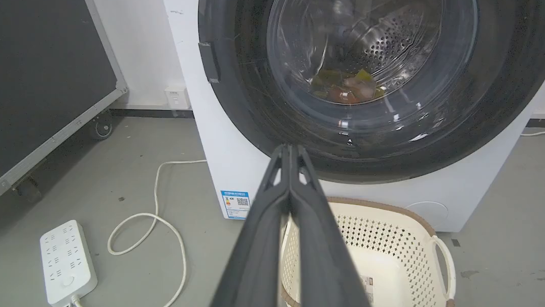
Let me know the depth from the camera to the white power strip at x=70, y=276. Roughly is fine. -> 22 inches.
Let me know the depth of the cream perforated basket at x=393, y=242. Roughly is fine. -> 23 inches.
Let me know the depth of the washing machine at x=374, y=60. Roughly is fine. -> 17 inches.
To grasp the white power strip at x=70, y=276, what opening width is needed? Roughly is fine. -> 4 inches.
